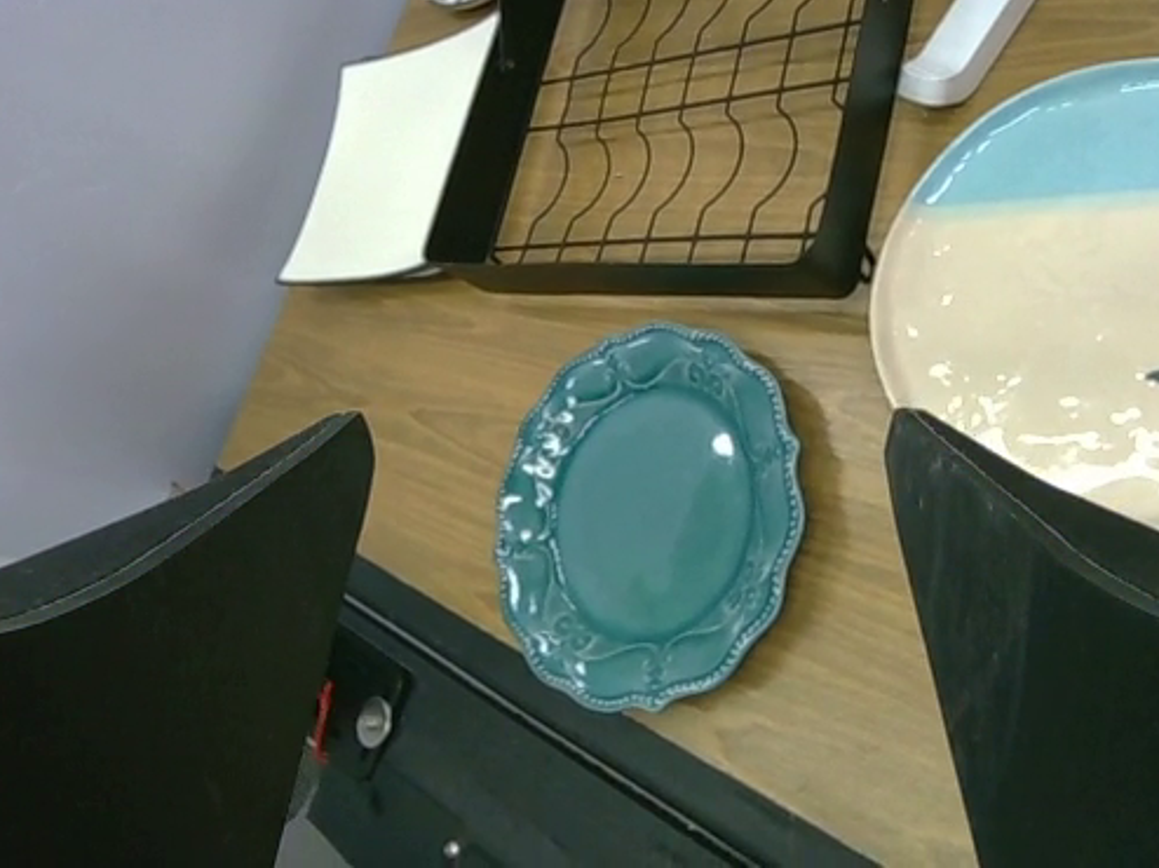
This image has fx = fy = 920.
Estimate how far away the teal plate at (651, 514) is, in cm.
46.8
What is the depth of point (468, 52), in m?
0.724
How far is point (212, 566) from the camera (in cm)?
9.6
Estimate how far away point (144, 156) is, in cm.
76.3
